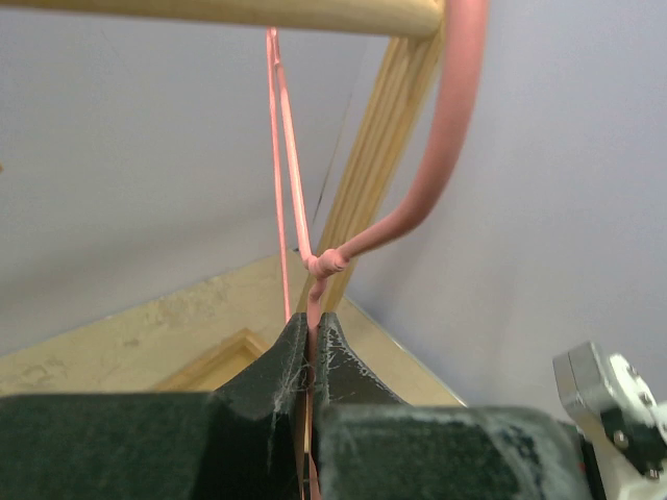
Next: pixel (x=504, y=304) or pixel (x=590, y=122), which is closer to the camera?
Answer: pixel (x=590, y=122)
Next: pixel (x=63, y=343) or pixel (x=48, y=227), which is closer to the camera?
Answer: pixel (x=48, y=227)
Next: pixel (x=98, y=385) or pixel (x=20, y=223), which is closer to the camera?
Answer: pixel (x=20, y=223)
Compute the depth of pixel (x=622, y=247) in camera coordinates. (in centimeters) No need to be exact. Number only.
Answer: 55
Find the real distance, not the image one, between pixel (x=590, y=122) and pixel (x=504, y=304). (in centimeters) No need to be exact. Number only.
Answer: 31
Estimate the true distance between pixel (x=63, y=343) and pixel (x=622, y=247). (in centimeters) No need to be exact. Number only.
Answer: 83
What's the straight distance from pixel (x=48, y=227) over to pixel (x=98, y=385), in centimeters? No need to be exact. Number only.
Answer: 24
